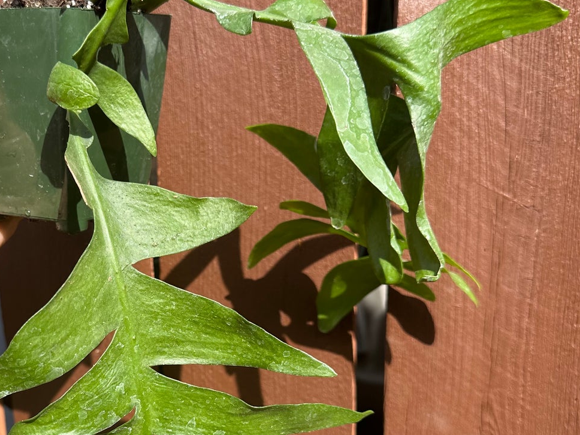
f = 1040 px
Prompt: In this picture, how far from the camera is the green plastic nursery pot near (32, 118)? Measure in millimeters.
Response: Close to 416 millimeters.

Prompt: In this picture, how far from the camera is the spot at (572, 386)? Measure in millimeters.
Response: Close to 503 millimeters.

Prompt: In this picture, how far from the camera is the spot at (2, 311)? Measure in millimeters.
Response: Close to 577 millimeters.

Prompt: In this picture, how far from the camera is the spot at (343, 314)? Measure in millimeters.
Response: Close to 502 millimeters.

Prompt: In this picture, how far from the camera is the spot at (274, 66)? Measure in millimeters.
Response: Close to 497 millimeters.

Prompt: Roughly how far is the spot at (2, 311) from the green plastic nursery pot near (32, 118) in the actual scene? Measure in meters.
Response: Looks like 0.182 meters.

